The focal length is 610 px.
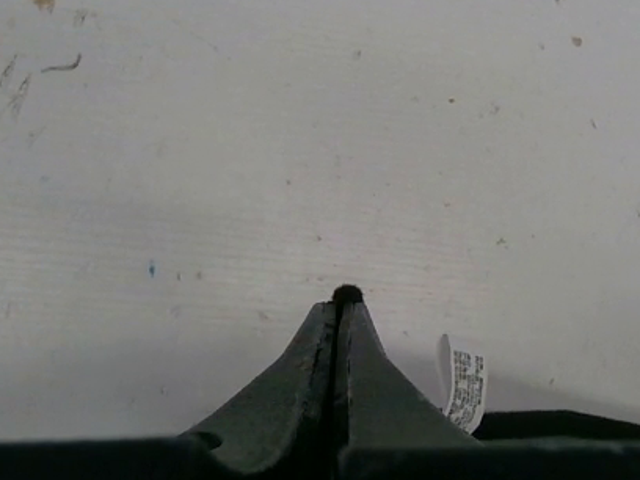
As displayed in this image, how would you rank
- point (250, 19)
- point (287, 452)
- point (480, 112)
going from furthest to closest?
1. point (480, 112)
2. point (250, 19)
3. point (287, 452)

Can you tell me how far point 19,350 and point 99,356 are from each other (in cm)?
2.7

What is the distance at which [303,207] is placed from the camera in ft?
0.881

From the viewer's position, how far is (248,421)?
0.084 metres

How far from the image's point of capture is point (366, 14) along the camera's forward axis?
0.290 m

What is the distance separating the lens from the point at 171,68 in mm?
265

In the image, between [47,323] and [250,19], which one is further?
[250,19]

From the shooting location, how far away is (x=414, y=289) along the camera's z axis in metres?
0.275

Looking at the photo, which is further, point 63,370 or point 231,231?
point 231,231

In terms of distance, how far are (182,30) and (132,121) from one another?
0.047m

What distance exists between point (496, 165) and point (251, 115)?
12.1 centimetres

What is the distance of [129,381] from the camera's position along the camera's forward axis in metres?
0.242

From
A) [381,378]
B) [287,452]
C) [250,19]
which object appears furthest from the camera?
[250,19]

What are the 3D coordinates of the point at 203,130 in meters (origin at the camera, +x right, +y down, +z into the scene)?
(-0.049, -0.046, 0.263)

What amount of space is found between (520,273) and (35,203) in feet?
0.696

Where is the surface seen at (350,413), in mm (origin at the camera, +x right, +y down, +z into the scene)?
(4, 24, 85)

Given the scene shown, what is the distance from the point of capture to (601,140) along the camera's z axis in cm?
31.2

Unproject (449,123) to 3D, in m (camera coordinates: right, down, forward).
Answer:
(0.063, -0.057, 0.292)

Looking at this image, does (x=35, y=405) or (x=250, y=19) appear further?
(x=250, y=19)

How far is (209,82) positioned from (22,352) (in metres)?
0.129

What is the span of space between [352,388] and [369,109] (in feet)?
0.679

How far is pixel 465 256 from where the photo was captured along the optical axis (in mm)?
283

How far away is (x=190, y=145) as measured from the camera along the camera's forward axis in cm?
26.1
